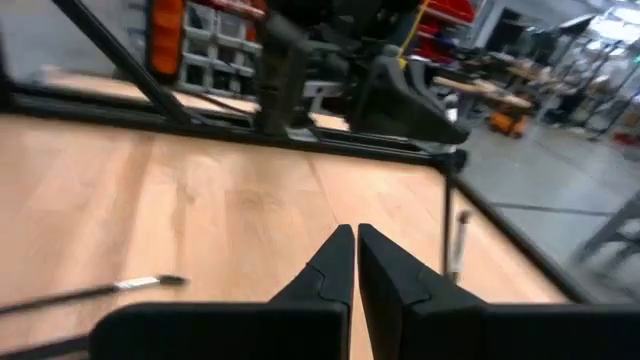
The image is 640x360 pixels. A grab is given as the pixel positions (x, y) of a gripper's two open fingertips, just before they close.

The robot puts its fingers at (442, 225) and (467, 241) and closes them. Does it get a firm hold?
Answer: Yes

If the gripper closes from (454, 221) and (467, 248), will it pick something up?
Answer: Yes

